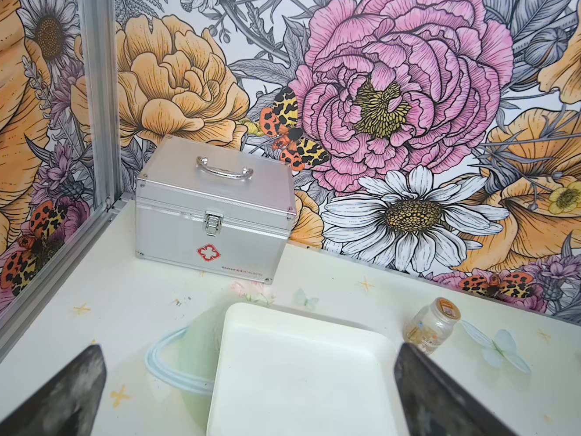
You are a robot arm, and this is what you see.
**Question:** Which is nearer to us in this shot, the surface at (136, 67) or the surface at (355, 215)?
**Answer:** the surface at (136, 67)

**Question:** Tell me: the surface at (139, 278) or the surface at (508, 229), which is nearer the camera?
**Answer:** the surface at (139, 278)

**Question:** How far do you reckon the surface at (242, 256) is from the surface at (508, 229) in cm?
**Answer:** 53.2 centimeters

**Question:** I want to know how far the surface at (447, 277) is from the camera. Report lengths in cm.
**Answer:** 73.2 centimeters

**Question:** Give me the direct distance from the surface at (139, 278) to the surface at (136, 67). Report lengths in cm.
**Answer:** 35.1 centimeters

